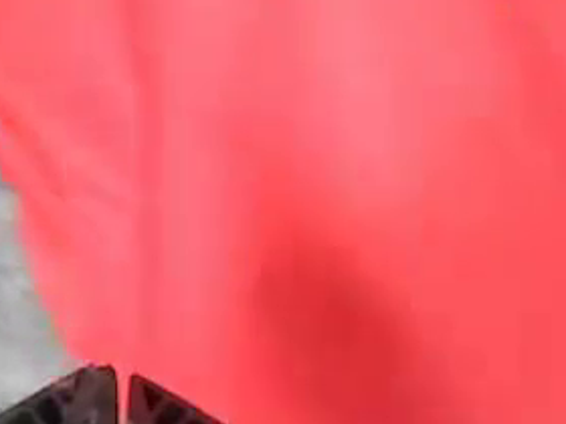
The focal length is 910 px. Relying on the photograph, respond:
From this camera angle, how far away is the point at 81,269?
0.709ft

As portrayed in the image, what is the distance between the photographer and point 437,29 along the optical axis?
0.212m

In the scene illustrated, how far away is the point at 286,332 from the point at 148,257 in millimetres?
37

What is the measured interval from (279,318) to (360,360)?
22 mm

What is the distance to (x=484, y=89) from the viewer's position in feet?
0.706

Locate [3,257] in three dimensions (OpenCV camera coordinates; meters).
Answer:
(-0.072, 0.012, 0.228)

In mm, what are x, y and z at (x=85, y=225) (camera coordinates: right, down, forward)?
(-46, 3, 210)

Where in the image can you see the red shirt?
[366,166]

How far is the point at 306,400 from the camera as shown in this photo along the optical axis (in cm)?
21.6

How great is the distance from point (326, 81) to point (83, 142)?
57mm

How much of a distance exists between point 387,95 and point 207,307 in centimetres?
6.3

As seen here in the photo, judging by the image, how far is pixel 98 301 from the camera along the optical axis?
216mm

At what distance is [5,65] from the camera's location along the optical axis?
20.7 centimetres

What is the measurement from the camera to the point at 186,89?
0.204 metres

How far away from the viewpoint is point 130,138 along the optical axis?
206 millimetres
